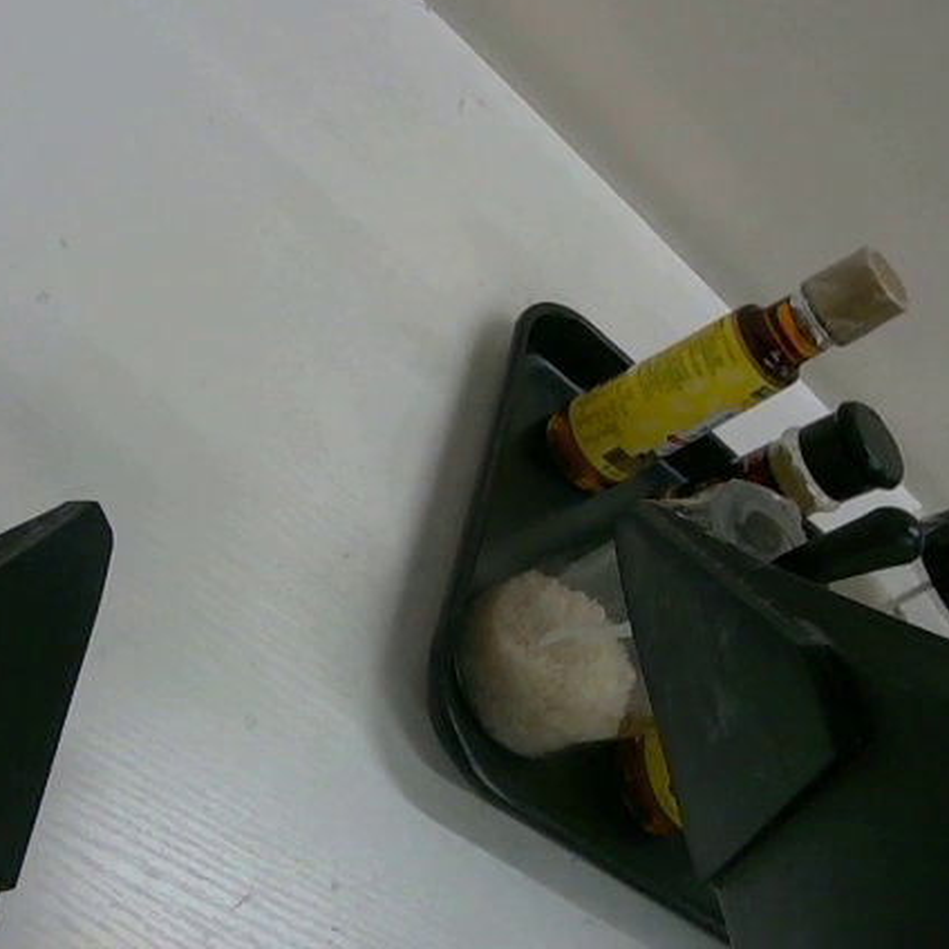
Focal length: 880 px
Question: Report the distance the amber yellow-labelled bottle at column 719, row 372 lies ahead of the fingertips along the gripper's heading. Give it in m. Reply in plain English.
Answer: Along where the gripper points, the separation between its tips and the amber yellow-labelled bottle at column 719, row 372 is 0.148 meters.

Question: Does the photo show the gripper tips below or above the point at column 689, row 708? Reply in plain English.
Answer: The gripper tips appear above the point at column 689, row 708 in the photo.

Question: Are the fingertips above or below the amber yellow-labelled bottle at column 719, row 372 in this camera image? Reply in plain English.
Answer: In the camera image, the fingertips are below the amber yellow-labelled bottle at column 719, row 372.

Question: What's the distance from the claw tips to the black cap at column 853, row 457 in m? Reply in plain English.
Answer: Distance from the fingertips to the black cap at column 853, row 457: 0.285 meters.

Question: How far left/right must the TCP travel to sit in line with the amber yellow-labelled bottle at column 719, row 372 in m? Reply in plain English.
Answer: For the fingers to line up with the amber yellow-labelled bottle at column 719, row 372, the hand should shift 0.134 meters to the right.

